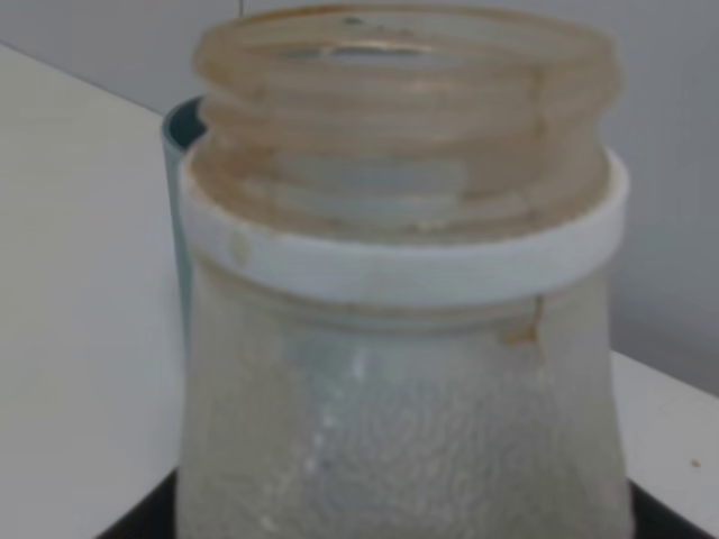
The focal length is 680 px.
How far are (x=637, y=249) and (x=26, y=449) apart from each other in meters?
0.258

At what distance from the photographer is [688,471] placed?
0.252 meters

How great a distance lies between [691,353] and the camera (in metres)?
0.316

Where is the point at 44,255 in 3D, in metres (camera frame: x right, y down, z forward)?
(-0.149, -0.007, 0.324)

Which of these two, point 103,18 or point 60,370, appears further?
point 103,18

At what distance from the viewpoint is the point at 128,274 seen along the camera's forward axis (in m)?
0.319

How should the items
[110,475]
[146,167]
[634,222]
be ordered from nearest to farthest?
1. [110,475]
2. [634,222]
3. [146,167]

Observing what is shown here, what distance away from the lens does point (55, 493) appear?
0.218 meters

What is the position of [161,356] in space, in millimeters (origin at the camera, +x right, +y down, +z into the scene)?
(-80, 35, 276)

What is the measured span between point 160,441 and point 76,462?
2.7cm

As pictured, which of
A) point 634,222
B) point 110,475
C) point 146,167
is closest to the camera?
point 110,475

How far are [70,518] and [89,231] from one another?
170 millimetres

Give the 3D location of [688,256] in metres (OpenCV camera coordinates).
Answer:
(0.141, -0.006, 0.298)

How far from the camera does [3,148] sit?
0.410 metres

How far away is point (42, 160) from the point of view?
0.405 meters

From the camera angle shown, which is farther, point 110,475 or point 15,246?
point 15,246

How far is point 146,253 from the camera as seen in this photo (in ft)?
1.102

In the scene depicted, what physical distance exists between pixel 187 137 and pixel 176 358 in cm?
10.1

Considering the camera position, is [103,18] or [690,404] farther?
[103,18]

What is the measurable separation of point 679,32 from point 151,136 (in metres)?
0.320

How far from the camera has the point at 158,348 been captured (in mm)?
279

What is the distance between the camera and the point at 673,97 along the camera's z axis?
27.5cm

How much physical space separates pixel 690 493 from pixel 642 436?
2.8 centimetres
